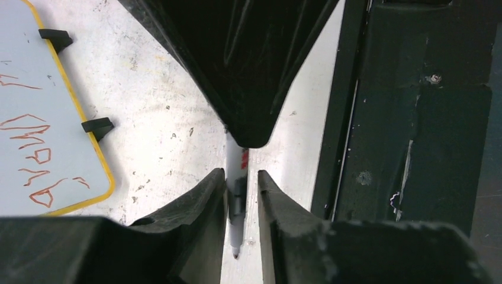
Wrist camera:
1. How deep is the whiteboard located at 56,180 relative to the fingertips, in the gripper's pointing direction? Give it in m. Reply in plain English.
The forward distance from the fingertips along the approach axis to the whiteboard located at 56,180 is 0.055m.
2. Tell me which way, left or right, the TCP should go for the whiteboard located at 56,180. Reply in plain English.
Relative to the end effector, the whiteboard located at 56,180 falls on the left.
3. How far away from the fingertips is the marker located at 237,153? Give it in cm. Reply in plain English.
From the fingertips, the distance to the marker located at 237,153 comes to 4.4cm.
